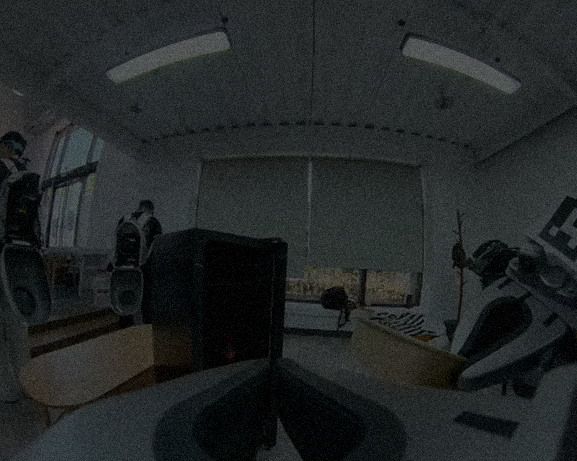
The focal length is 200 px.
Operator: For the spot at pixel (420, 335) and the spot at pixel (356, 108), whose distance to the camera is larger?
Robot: the spot at pixel (356, 108)
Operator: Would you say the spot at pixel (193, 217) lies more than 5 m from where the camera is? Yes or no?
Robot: no
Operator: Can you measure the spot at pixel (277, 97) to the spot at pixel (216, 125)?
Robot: approximately 0.99 m
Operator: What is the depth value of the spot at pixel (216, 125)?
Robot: approximately 2.59 m
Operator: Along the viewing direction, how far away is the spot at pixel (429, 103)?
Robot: approximately 1.86 m
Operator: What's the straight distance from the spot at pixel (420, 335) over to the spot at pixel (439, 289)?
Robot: approximately 1.04 m
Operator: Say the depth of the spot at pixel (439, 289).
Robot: approximately 2.29 m
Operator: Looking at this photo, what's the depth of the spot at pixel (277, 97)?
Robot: approximately 2.11 m
